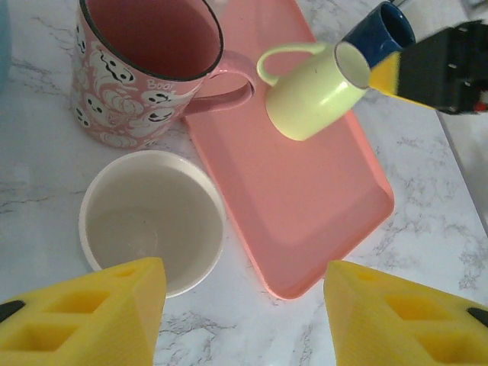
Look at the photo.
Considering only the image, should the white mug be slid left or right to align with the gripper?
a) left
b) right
b
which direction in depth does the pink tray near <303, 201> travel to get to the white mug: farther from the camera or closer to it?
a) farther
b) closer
b
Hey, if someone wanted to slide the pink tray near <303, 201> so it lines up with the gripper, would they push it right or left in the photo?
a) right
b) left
b
